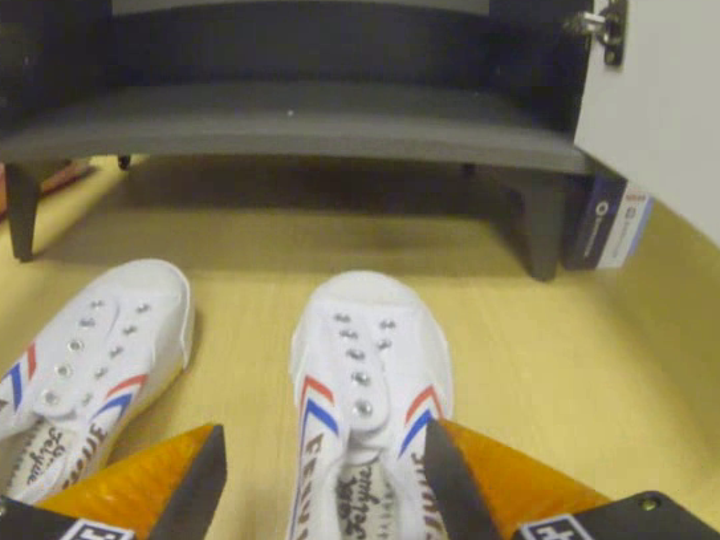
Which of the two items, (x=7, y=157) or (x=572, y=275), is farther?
(x=572, y=275)

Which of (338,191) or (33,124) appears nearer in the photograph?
(33,124)

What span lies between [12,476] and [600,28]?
427mm

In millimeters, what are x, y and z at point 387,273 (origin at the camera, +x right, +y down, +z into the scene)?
(21, 4, 323)

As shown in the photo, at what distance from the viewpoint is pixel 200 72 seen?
44.3cm

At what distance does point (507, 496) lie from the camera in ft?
0.306

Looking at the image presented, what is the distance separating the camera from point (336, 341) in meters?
0.209

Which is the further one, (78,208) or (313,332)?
(78,208)

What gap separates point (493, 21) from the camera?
1.335ft

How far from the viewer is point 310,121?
264 millimetres

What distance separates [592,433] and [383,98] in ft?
1.092

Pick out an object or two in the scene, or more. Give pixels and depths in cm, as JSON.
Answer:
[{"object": "shoe cabinet", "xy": [285, 121], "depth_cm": 26.1}]

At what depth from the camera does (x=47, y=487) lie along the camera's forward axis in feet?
0.357

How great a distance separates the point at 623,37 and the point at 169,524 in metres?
0.335

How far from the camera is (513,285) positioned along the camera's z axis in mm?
325

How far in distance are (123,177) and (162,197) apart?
9.6cm

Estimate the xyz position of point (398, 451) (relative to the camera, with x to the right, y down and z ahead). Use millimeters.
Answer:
(18, 86, 163)

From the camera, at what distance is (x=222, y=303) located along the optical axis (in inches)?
11.09
